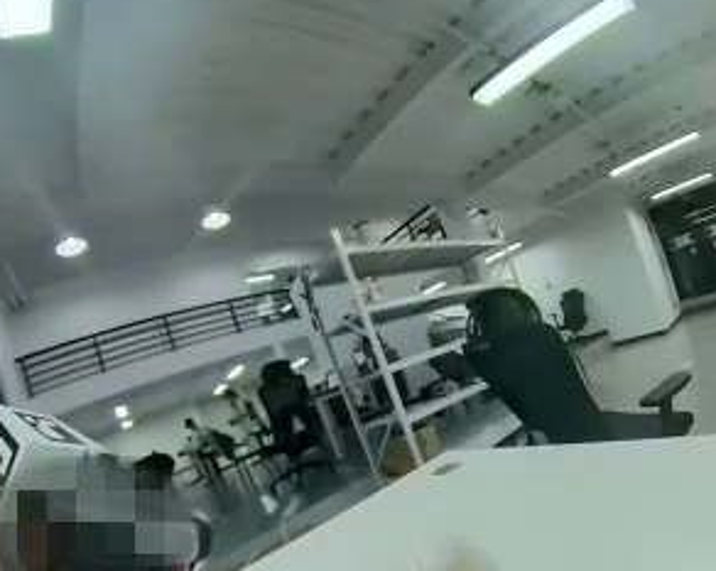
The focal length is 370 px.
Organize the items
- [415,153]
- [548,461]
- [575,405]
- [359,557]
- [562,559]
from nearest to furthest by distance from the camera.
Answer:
[562,559] → [359,557] → [548,461] → [575,405] → [415,153]

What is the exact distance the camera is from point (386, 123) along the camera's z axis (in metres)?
2.934

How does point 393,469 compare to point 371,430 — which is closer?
point 393,469

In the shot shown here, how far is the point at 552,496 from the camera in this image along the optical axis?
0.357 m

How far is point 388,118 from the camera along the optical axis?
2.898 m

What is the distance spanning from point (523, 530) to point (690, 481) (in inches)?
7.57

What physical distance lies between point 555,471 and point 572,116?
4013mm

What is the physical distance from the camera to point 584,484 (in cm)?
34.9

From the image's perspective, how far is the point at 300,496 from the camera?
2.863 meters

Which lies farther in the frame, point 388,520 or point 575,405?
point 575,405

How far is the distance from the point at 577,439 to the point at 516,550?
830 millimetres

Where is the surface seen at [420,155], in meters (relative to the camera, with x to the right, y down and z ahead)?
(0.573, -1.281, 3.706)

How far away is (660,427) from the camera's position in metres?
0.881

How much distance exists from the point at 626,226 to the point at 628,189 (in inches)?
24.40

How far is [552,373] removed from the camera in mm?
923

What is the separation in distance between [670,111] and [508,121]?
6.890ft

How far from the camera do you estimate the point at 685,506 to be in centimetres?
21.6

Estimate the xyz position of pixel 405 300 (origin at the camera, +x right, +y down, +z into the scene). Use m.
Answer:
(0.334, 0.097, 2.643)

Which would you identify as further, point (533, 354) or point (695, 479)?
point (533, 354)

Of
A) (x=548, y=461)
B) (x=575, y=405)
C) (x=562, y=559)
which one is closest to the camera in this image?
(x=562, y=559)

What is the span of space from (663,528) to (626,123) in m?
4.918

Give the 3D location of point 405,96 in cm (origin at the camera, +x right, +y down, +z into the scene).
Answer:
(30.3, -137.3, 271.6)

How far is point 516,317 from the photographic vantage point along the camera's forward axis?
1035 mm
